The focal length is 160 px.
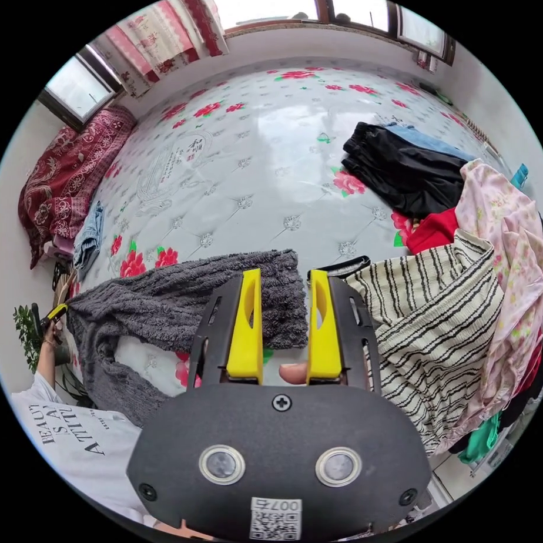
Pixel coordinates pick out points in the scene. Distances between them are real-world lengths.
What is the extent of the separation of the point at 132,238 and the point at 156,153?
0.466 metres

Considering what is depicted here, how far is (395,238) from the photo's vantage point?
0.296 metres

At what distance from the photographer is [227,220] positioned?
0.384 m

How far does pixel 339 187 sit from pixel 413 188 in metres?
0.193

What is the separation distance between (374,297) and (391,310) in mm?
44

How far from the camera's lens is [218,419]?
0.039m

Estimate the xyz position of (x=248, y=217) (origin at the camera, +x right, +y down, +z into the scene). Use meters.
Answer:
(-0.053, -0.125, 0.373)

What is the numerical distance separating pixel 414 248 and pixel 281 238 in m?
0.278

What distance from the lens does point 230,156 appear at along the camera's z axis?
1.434 ft

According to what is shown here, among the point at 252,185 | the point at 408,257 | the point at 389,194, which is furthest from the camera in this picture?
the point at 252,185

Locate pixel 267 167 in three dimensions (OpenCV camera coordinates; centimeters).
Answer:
(-1.2, -28.1, 39.7)

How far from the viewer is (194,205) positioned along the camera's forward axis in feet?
1.373

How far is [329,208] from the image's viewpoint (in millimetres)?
339

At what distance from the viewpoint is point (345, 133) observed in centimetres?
38.1

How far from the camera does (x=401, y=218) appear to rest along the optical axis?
0.992 feet

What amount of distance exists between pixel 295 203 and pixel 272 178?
10.2cm

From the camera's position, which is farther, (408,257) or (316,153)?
(316,153)

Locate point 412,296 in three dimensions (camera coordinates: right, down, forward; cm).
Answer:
(24.0, 4.1, 21.5)

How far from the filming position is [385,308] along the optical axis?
0.252 m

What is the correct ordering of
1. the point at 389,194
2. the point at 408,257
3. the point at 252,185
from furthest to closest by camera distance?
the point at 252,185, the point at 389,194, the point at 408,257

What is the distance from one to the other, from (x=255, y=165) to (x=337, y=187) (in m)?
0.228

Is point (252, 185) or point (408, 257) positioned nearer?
point (408, 257)

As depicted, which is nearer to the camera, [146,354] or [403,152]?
[403,152]
